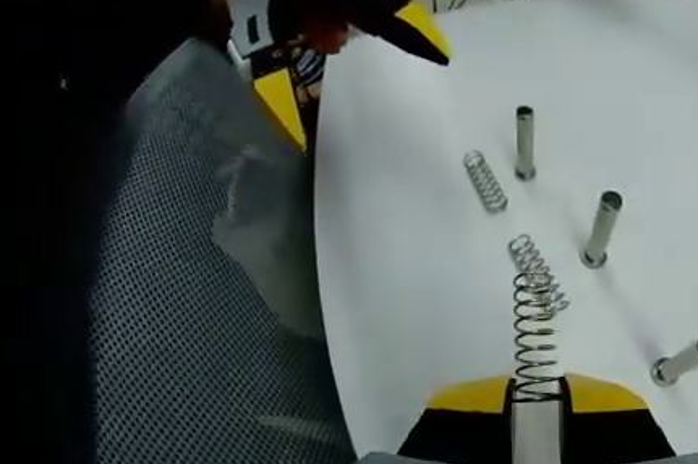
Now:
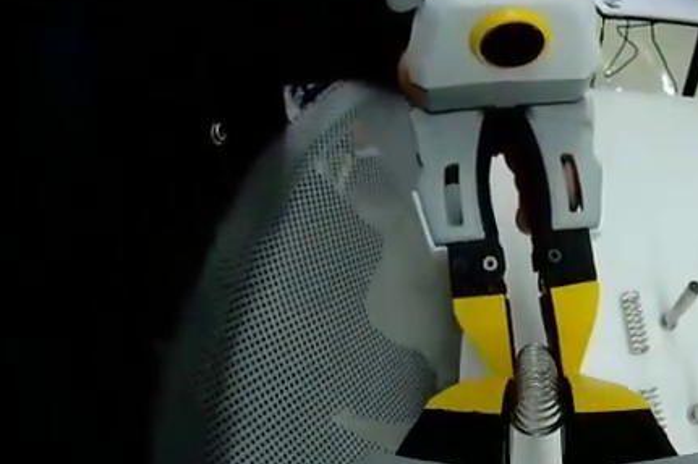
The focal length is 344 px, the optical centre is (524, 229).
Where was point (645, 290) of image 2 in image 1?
[491, 153]
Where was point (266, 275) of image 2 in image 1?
[116, 231]
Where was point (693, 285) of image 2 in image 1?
[522, 110]
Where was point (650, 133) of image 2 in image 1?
[479, 33]
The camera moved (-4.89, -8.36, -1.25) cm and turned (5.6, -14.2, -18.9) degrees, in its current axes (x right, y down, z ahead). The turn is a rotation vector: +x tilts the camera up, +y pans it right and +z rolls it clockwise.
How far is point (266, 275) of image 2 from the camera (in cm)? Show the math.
Same point in image 1: (116, 231)
Lens distortion: too large to triangulate
Estimated depth ≈ 14.8 cm
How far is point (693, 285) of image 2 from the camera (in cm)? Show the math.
Same point in image 1: (522, 110)
Lens distortion: too large to triangulate
Estimated depth ≈ 22.1 cm
